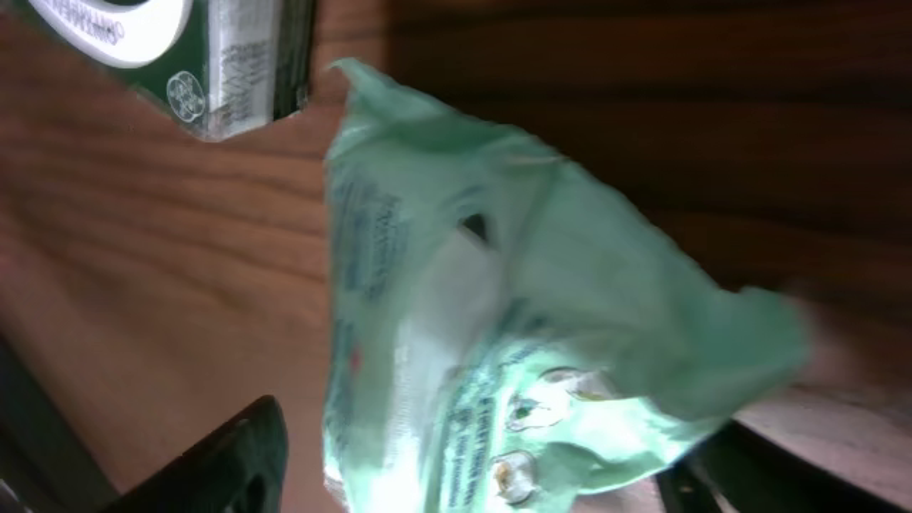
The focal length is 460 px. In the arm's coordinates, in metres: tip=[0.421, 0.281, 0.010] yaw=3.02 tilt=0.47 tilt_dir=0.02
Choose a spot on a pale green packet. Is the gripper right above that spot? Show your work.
Pale green packet: pixel (549, 355)
Going straight down, the gripper lands at: (450, 424)
Gap right in the picture ~ 0.019 m
Gap up in the picture ~ 0.029 m
Picture right, in the arm's axes = (cos(yaw), sin(yaw)) = (cos(3.02), sin(3.02)) = (-0.993, 0.121)
Picture up, in the arm's axes = (-sin(yaw), cos(yaw)) = (-0.121, -0.993)
Move = gap right * picture right + gap up * picture up = 0.019 * (-0.993, 0.121) + 0.029 * (-0.121, -0.993) = (-0.022, -0.026) m
Target = tip + move = (0.421, 0.281) + (-0.022, -0.026) = (0.399, 0.255) m
Distance to move = sqrt((-0.022)**2 + (-0.026)**2) = 0.034 m
Lined up (within 0.02 m)? 0.034 >= 0.02, so no
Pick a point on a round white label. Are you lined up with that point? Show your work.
Round white label: pixel (124, 36)
Going straight down, the gripper lands at: (450, 424)
Gap right in the picture ~ -0.058 m
Gap up in the picture ~ 0.071 m
Picture right, in the arm's axes = (cos(yaw), sin(yaw)) = (cos(3.02), sin(3.02)) = (-0.993, 0.121)
Picture up, in the arm's axes = (-sin(yaw), cos(yaw)) = (-0.121, -0.993)
Move = gap right * picture right + gap up * picture up = -0.058 * (-0.993, 0.121) + 0.071 * (-0.121, -0.993) = (0.049, -0.078) m
Target = tip + move = (0.421, 0.281) + (0.049, -0.078) = (0.470, 0.203) m
Distance to move = sqrt(0.049**2 + (-0.078)**2) = 0.092 m
Lined up (within 0.02 m)? 0.092 >= 0.02, so no
